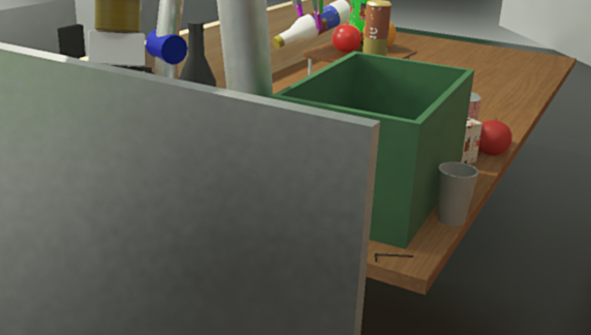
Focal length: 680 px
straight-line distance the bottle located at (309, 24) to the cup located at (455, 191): 2.4 feet
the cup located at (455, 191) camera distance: 3.8 feet
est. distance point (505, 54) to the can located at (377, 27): 3.8 feet
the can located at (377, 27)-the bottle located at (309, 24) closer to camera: the can
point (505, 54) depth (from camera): 8.0 feet
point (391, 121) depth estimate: 3.5 feet
